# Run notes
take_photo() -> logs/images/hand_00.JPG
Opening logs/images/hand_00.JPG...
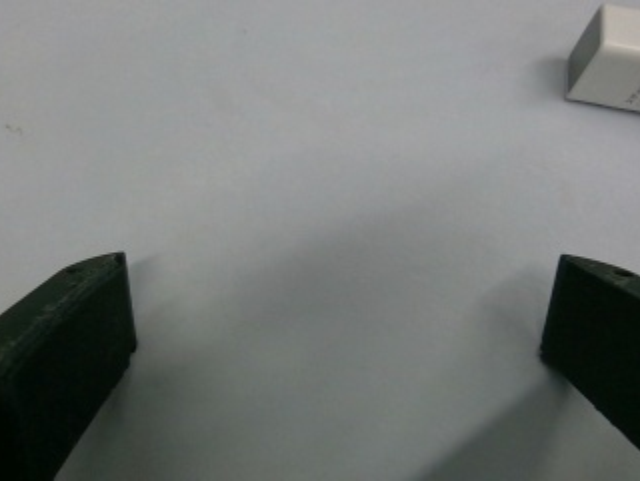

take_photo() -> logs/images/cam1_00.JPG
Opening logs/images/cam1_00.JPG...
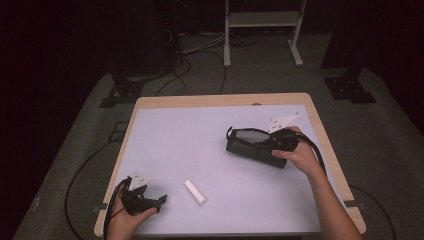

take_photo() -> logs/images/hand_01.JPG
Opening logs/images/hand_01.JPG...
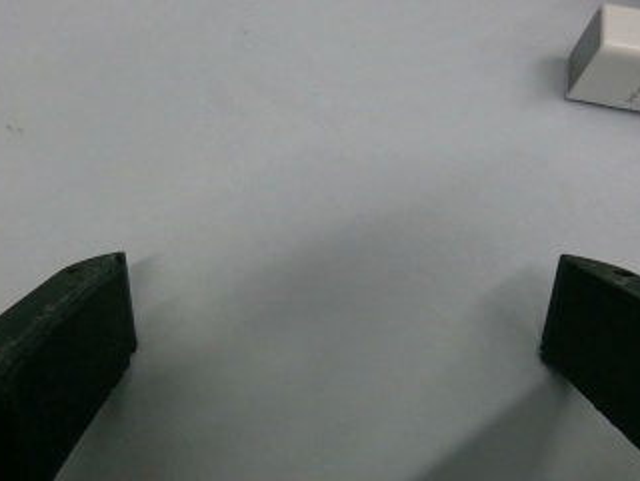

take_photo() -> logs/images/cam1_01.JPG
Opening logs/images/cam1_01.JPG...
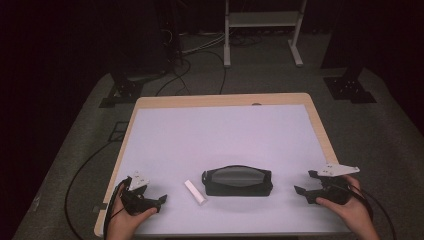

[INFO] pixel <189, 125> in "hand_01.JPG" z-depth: 0.130 m
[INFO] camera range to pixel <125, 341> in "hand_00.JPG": 0.086 m
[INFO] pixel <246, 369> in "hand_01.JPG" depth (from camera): 0.099 m
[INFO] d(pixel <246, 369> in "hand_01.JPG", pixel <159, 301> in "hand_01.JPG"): 0.028 m
